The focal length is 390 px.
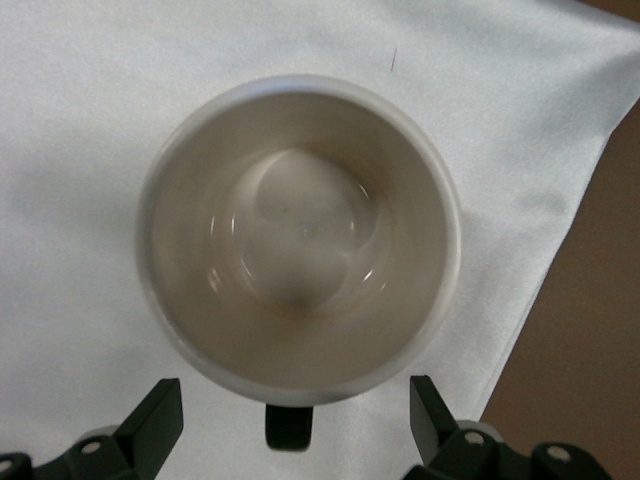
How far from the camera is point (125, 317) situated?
194 millimetres

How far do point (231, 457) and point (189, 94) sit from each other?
18.4 centimetres

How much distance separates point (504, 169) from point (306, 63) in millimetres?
111

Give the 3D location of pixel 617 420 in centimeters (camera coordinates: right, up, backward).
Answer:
(15.9, -9.6, -20.7)

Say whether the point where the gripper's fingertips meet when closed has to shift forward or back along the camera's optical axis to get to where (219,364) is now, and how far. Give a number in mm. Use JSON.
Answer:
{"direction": "back", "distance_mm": 44}

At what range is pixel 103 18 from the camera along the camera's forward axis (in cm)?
18.8

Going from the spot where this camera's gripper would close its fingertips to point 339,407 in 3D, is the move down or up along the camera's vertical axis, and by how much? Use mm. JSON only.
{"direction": "down", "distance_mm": 25}

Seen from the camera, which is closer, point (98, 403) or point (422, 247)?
point (422, 247)

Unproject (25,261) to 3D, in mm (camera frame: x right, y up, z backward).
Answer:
(-148, -10, -191)

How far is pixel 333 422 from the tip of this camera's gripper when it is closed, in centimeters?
4.9

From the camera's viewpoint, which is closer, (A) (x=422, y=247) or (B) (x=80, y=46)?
(A) (x=422, y=247)

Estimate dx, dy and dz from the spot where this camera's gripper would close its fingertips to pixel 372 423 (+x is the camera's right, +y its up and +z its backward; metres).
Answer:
(0.036, -0.033, -0.033)

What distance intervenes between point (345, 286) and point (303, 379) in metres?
0.072

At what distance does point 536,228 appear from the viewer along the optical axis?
0.622 feet

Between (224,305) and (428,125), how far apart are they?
0.130m

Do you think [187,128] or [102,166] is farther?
[102,166]

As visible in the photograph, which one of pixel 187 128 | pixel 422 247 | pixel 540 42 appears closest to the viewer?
pixel 187 128

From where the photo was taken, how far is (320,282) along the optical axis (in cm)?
19.5

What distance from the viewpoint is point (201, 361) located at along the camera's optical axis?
0.117 meters

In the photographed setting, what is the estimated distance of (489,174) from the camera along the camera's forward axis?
0.192 m

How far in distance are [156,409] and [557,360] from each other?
197mm

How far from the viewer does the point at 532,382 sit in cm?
20.5

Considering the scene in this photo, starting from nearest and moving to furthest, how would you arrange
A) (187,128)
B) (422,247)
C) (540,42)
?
(187,128)
(422,247)
(540,42)

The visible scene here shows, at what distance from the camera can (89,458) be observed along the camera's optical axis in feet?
0.325

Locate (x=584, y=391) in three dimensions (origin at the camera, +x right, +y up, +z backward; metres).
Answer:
(0.141, -0.081, -0.206)

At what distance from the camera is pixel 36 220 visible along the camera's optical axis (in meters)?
0.191

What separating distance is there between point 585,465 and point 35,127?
0.827 feet
